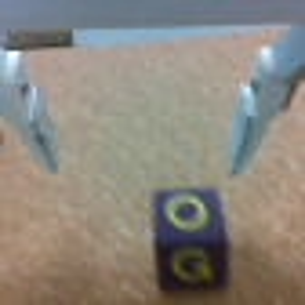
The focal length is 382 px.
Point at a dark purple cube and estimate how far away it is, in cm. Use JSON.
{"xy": [187, 238], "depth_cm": 17.6}
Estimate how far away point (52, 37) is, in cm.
130.0
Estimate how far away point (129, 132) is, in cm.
31.2
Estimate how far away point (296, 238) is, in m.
0.21
